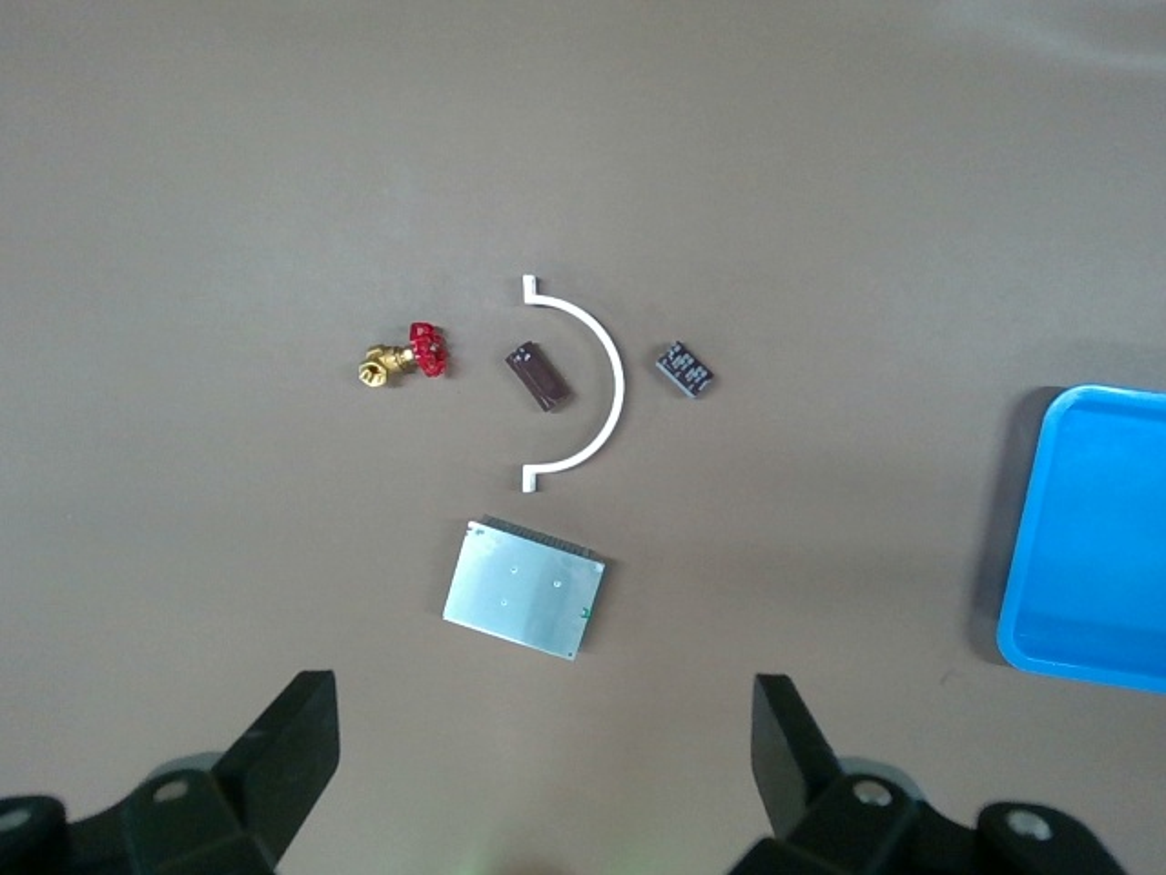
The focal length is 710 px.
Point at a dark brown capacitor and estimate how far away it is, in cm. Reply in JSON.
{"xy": [536, 381], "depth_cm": 64.0}
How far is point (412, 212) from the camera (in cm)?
65.2
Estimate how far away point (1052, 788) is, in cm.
67.5
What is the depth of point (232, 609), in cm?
70.6
